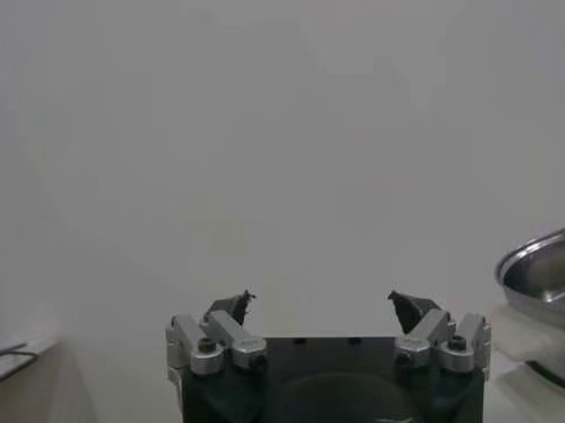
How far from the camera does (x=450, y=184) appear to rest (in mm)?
616

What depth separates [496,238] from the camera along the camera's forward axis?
0.623m

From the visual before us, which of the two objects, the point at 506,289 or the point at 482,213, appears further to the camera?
the point at 482,213

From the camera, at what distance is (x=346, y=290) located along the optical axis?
0.641 meters

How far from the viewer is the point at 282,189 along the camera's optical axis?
0.626 meters

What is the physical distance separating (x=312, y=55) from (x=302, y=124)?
110mm

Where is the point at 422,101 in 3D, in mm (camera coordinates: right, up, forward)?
(229, 179, 604)

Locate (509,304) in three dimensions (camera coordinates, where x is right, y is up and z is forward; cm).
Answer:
(21.2, -8.7, 34.2)

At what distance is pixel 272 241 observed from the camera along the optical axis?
2.089ft

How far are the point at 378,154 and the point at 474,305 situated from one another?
1.020 ft

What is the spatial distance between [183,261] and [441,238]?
437 mm

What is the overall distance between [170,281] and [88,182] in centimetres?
21.3

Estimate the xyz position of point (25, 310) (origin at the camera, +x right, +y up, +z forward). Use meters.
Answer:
(-0.443, -0.172, 0.670)

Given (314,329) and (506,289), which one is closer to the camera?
(506,289)

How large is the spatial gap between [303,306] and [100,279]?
0.348 m

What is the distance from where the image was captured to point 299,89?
60.8 centimetres

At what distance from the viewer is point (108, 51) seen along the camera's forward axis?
2.014 feet

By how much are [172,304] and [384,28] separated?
575 millimetres

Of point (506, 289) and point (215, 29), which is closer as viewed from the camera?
point (506, 289)

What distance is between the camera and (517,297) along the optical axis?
31.6cm

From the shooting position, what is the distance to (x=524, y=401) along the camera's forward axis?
12.46 inches
